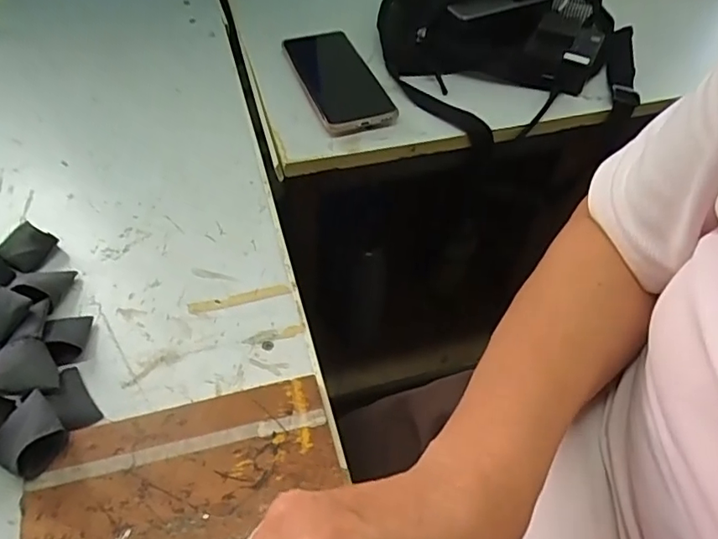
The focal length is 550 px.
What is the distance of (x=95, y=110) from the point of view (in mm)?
549

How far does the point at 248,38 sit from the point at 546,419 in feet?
1.764

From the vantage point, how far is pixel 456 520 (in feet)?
0.596

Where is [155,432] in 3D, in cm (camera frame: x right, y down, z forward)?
(-12.4, 9.9, 33.6)

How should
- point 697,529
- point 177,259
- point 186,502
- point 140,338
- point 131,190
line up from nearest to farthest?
point 697,529 < point 186,502 < point 140,338 < point 177,259 < point 131,190

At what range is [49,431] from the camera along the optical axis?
30.7 cm

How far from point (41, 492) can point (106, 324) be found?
0.119 m

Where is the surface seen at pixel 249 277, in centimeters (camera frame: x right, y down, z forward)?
(-8.5, 0.6, 42.5)

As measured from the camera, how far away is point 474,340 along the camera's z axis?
1.050m

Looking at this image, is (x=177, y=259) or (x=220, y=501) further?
(x=177, y=259)

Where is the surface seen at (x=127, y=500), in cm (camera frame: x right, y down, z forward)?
(-13.2, 13.1, 31.2)

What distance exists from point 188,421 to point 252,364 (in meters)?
0.058

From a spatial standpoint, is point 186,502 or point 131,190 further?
point 131,190

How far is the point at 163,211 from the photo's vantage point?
46.5cm

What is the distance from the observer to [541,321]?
0.888ft

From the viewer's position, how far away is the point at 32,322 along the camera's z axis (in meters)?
0.361

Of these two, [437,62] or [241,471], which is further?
[437,62]

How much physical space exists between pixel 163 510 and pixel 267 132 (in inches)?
13.66

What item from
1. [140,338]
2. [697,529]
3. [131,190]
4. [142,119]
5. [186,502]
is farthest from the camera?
[142,119]

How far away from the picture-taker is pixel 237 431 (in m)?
0.338

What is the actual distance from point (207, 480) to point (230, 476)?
13 mm

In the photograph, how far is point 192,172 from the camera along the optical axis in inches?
19.56

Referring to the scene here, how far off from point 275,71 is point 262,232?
21.3cm
